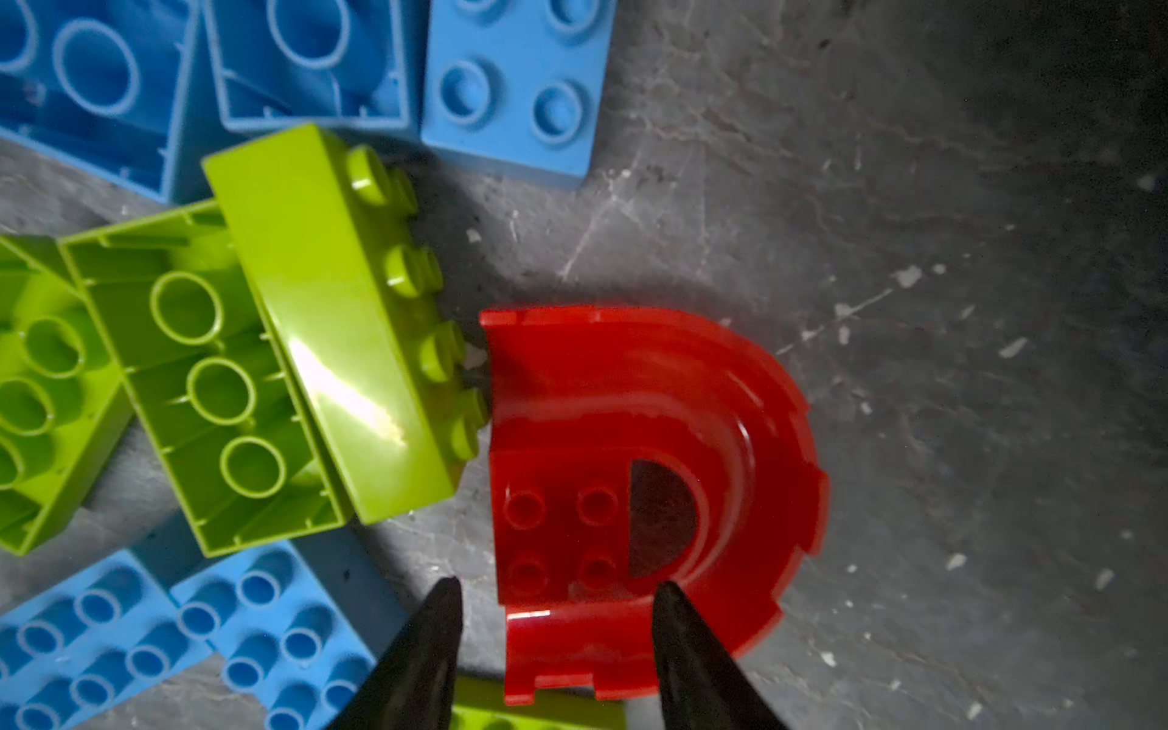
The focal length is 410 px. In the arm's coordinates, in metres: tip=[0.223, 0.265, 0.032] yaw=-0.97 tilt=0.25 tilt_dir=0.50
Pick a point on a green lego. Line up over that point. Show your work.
Green lego: pixel (318, 208)
Going straight down, the gripper lands at: (553, 534)
Offset right in the picture ≈ -0.039 m
Offset up in the picture ≈ 0.078 m
Picture right, in the arm's axes = (cos(yaw), sin(yaw)) = (cos(-0.97), sin(-0.97)) = (0.565, -0.825)
Picture up, in the arm's axes = (-sin(yaw), cos(yaw)) = (0.825, 0.565)
Move = offset right × picture right + offset up × picture up = -0.039 × (0.565, -0.825) + 0.078 × (0.825, 0.565) = (0.042, 0.076) m
New position = tip + move = (0.223, 0.265) + (0.042, 0.076) = (0.265, 0.341) m
Distance to move = √(0.042² + 0.076²) = 0.087 m
Lined up already (within 0.02 m)? 0.087 ≥ 0.02, so no
